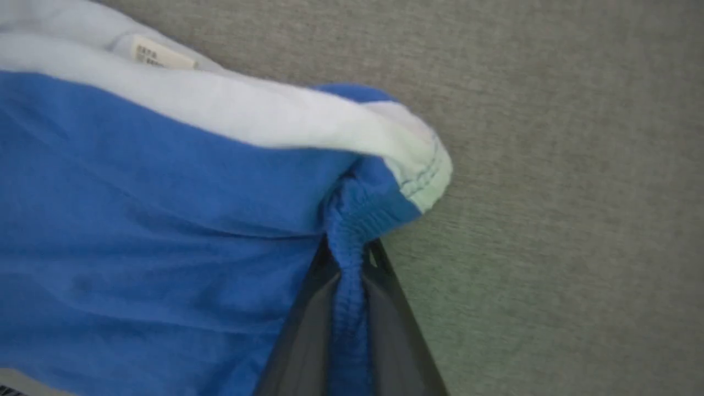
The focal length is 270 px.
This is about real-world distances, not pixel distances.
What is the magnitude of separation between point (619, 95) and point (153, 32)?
6.66 inches

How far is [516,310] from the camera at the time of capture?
103 millimetres

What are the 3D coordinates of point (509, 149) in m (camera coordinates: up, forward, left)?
(0.017, 0.097, -0.058)

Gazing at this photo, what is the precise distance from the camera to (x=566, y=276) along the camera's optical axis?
3.98 inches

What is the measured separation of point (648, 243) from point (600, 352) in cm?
4.7

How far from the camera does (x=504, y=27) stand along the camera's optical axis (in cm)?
9.6

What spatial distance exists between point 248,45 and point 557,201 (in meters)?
0.126

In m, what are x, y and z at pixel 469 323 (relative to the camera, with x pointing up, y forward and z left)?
(-0.049, 0.104, -0.046)

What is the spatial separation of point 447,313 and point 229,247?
0.274 ft

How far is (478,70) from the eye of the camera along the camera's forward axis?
96 mm

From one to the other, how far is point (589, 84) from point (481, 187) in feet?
0.184

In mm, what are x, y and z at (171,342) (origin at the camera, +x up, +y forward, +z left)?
(-53, 95, 64)

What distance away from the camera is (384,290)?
0.225 feet

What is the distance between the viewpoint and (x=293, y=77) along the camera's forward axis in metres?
0.096

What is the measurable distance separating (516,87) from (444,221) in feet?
0.180

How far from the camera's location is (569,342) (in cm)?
10.4

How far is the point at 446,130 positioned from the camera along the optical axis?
97 millimetres

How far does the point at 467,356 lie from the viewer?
0.106m
